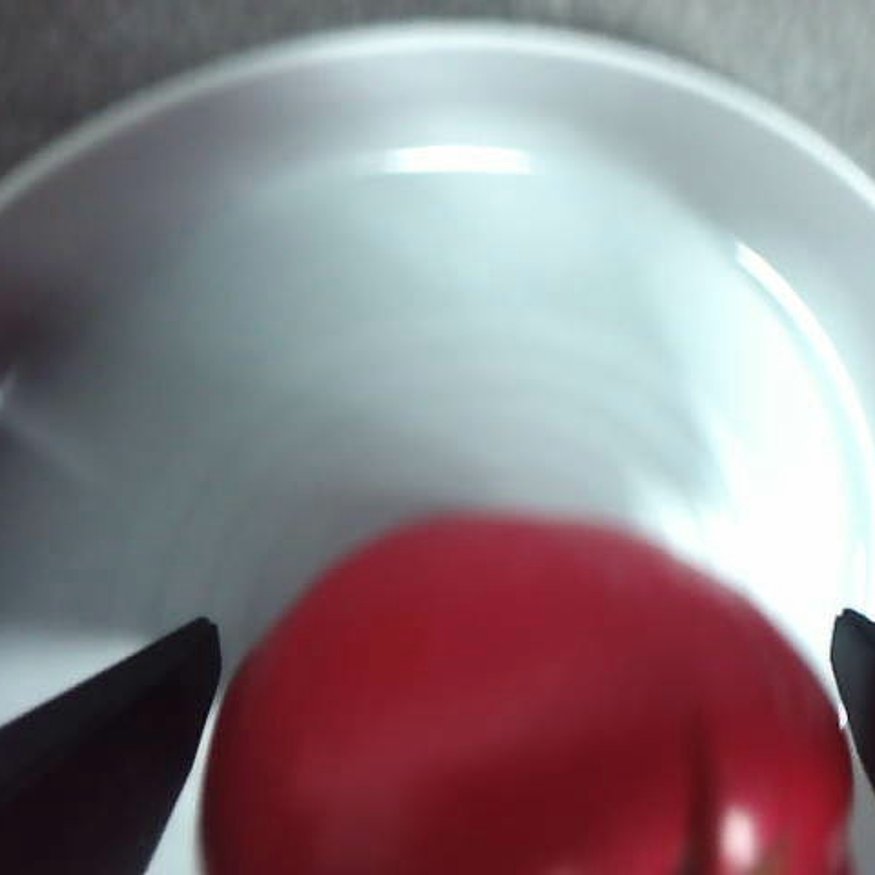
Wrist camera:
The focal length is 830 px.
The tomato near (x=502, y=693), left or right of the fingertips, and how much (inches)?
Left: 0.2 in
